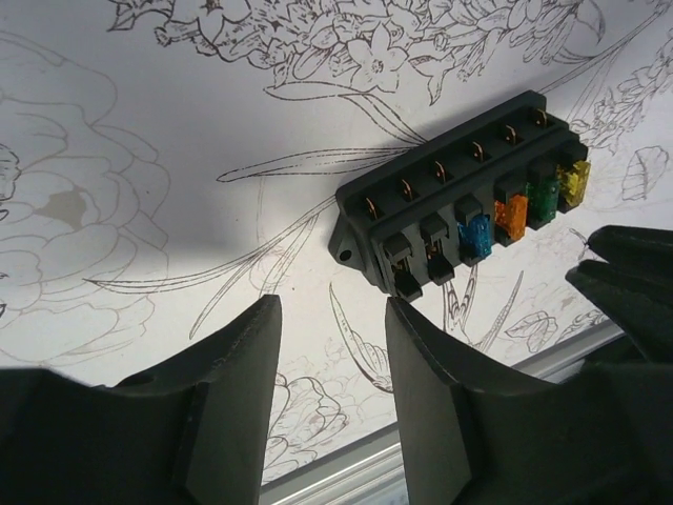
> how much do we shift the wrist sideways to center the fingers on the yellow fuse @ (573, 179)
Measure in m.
0.098 meters right
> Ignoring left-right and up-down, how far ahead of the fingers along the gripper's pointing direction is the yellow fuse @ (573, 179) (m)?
0.041 meters
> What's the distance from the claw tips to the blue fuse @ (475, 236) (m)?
0.064 meters
